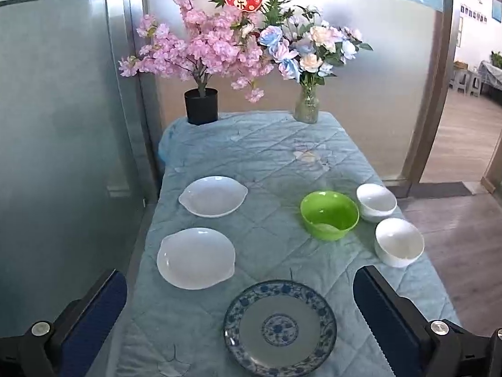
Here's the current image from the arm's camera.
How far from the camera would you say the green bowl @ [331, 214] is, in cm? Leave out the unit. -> 57.9
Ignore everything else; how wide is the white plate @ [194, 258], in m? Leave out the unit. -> 0.149
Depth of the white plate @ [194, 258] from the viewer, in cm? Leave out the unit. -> 51.2
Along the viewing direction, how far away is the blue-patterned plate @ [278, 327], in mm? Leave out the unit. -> 395
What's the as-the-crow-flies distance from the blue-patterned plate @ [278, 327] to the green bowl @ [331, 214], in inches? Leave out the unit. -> 11.2
